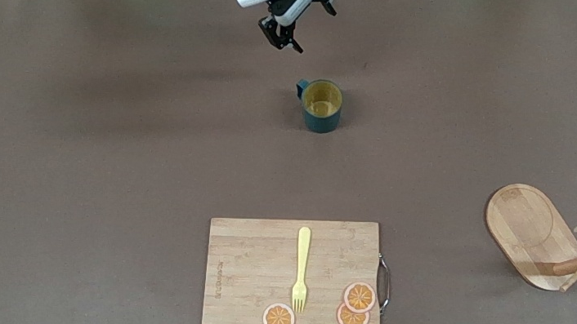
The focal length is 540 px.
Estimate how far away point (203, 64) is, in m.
1.204
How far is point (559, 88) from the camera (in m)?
1.168
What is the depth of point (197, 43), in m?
1.224
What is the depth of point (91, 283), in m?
1.039
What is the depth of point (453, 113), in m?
1.151
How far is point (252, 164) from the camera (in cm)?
111.9
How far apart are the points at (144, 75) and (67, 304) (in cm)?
49.6
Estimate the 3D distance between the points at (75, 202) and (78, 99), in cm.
23.3
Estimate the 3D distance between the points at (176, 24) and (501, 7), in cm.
75.0
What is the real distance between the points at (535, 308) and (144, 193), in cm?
79.1
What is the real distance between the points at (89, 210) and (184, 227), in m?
0.198
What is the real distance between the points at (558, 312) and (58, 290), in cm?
94.6
